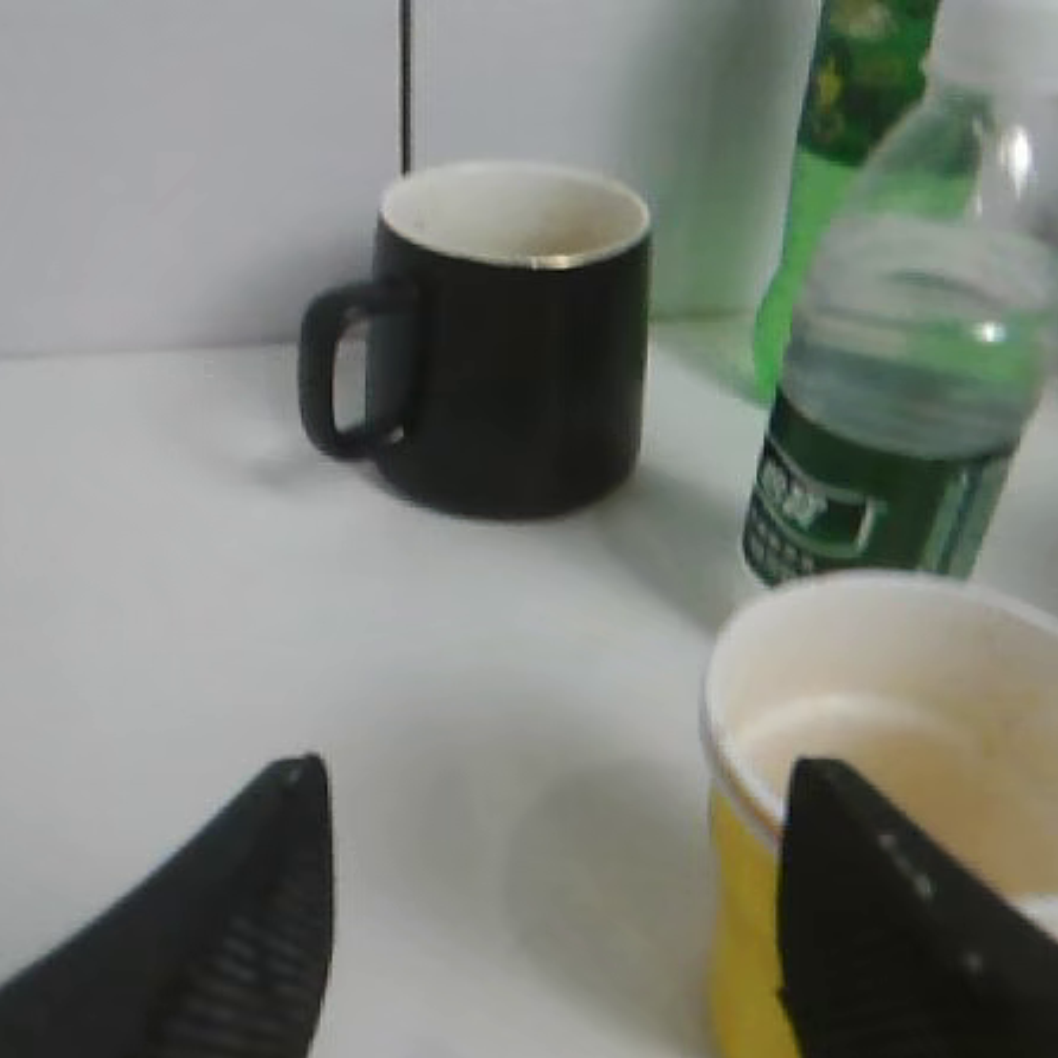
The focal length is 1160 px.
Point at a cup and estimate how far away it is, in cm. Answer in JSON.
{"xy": [504, 307], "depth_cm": 31.8}
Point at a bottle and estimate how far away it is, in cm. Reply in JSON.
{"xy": [940, 283], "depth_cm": 25.0}
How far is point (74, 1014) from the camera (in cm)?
7.2
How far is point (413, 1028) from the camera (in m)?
0.218
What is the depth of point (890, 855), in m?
0.093
